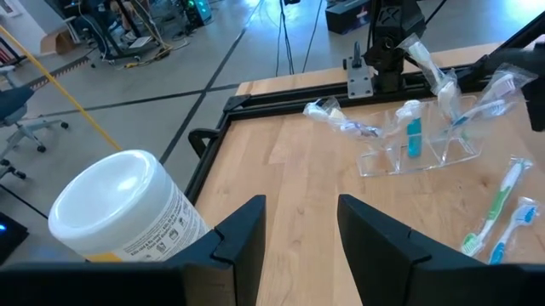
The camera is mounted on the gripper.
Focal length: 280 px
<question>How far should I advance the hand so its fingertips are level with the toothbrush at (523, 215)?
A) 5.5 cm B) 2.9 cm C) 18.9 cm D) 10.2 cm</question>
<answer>C</answer>
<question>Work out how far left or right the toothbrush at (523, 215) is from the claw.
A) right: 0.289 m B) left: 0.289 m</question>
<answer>A</answer>
